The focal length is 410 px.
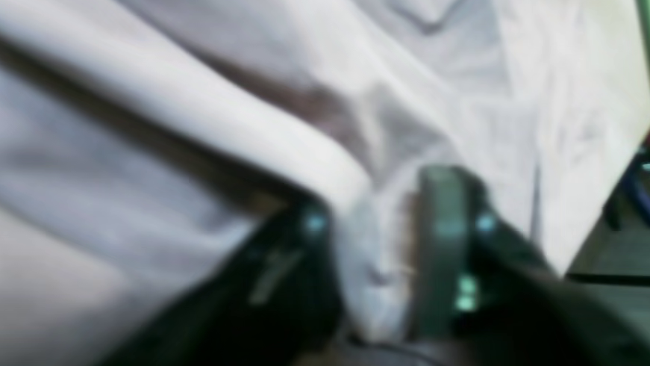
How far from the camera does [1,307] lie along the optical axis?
0.274 feet

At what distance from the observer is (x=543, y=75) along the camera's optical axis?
0.230 meters

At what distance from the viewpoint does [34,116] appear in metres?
0.092

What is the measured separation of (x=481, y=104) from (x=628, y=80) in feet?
0.868

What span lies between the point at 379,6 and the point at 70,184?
0.121 meters

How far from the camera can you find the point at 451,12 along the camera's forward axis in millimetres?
175

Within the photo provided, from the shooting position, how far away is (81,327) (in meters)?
0.089

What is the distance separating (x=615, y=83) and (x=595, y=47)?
4.8cm

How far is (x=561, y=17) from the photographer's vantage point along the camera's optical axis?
254 millimetres

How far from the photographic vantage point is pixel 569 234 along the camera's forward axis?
243 mm

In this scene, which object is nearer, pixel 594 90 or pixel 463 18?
pixel 463 18

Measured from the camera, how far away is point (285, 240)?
0.092m

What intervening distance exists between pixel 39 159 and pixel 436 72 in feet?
0.449

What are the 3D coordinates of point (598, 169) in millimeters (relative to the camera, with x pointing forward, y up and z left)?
(282, 11, -208)

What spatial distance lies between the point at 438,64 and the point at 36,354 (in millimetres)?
161

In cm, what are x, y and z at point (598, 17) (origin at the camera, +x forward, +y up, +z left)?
(29.4, 12.8, -21.1)

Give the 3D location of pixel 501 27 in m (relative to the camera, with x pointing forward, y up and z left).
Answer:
(0.202, 0.080, -0.091)

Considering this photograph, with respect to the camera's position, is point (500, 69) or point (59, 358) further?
point (500, 69)

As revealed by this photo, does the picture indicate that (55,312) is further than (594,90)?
No

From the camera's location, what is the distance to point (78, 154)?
0.096 metres

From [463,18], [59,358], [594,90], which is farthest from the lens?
[594,90]

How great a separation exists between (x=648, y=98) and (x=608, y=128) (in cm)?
14.2

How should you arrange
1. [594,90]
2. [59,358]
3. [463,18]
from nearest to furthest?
[59,358] < [463,18] < [594,90]
